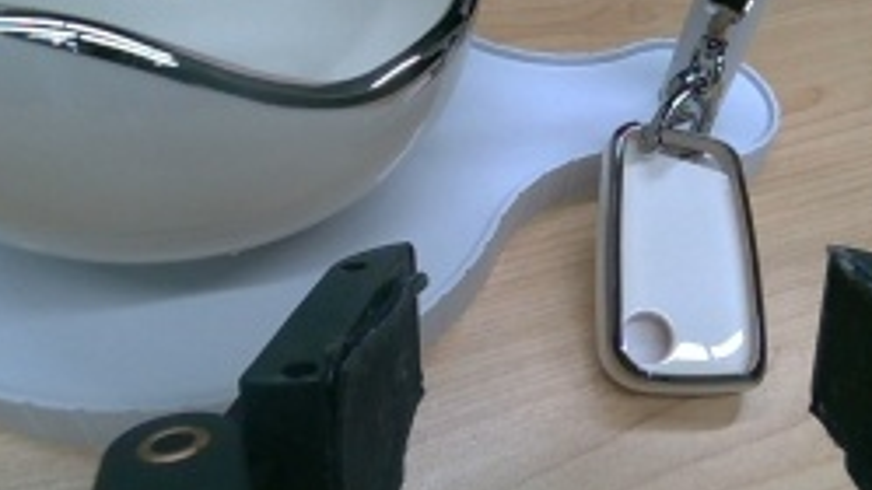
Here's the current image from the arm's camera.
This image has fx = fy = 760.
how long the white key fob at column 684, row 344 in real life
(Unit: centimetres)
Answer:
Approximately 7 centimetres
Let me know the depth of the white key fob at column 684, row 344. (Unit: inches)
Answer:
Approximately 7 inches
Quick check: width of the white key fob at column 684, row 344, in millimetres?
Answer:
Approximately 39 millimetres
